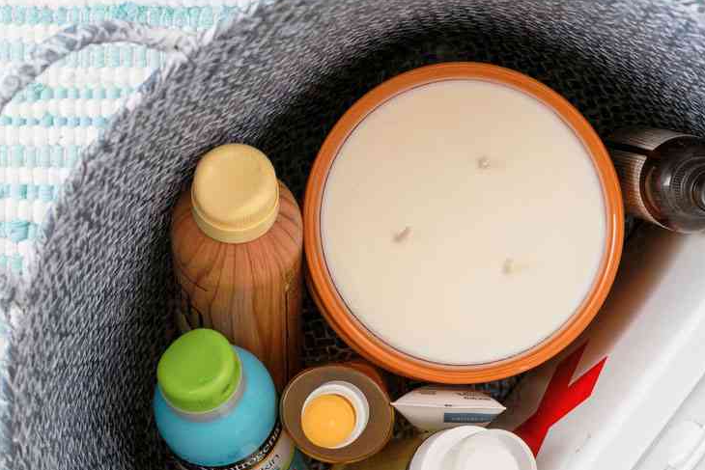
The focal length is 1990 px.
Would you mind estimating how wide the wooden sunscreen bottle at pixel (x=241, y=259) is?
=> ~5.6 centimeters.
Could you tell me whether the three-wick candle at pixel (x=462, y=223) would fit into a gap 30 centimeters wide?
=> Yes.
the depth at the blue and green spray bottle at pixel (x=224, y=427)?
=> ~83.5 centimeters.
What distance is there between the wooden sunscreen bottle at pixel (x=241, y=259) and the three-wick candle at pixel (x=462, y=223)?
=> ~10.0 centimeters.
